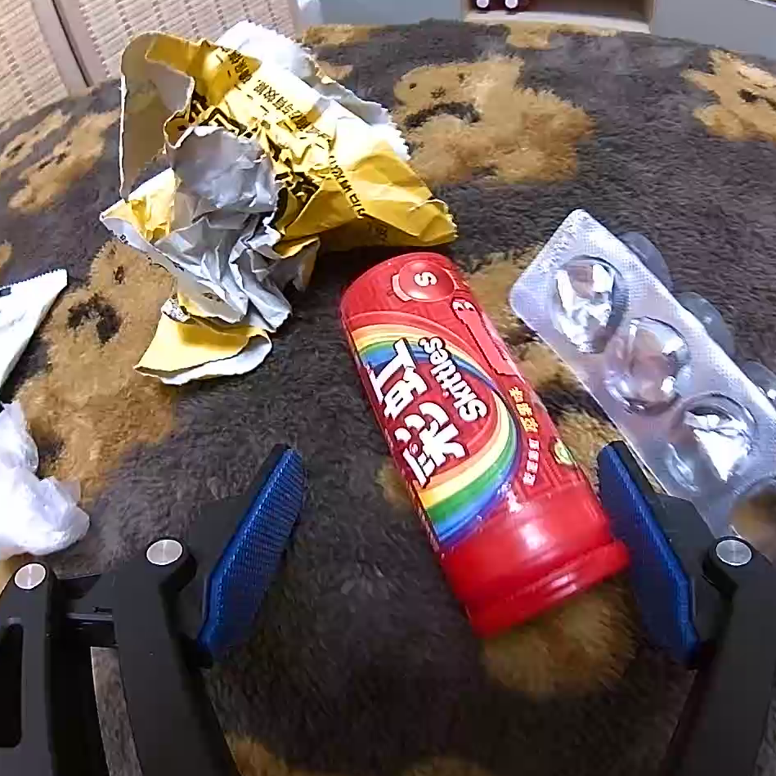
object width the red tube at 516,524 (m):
0.033
